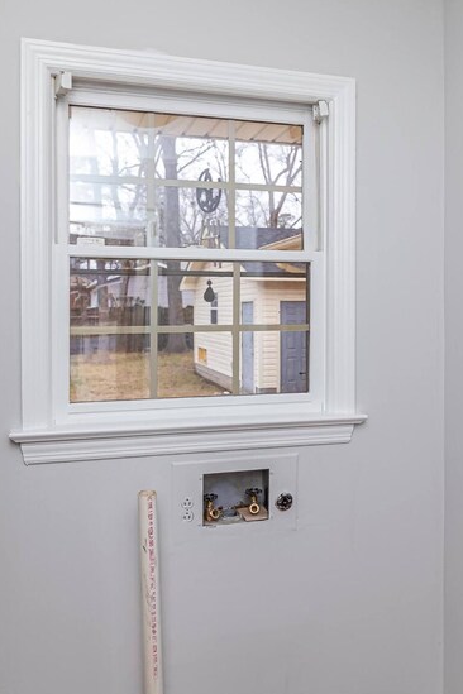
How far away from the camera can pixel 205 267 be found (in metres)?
1.95

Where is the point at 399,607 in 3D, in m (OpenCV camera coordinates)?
(0.56, 0.87, 2.08)

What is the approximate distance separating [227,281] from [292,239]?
0.27 meters

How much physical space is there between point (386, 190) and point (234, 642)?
151 centimetres

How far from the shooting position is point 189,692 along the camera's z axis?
74.2 inches

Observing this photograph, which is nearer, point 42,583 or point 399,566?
point 42,583

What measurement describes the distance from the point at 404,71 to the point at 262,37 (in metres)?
0.50

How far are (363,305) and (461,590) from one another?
3.24 feet

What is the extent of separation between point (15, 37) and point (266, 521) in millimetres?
1572

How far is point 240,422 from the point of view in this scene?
188 centimetres

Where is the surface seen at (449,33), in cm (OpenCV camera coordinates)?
(72, -104, 202)

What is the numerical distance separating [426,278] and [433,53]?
0.75 metres

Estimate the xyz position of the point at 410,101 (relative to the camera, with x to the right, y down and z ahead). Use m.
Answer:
(0.59, -0.81, 2.03)

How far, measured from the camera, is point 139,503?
1794 mm

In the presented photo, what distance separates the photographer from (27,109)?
66.6 inches

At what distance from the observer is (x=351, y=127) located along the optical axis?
1.96m

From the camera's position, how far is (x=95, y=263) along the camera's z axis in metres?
1.85

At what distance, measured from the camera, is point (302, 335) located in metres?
2.05

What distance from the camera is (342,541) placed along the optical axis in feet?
6.60

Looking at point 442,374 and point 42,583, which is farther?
point 442,374
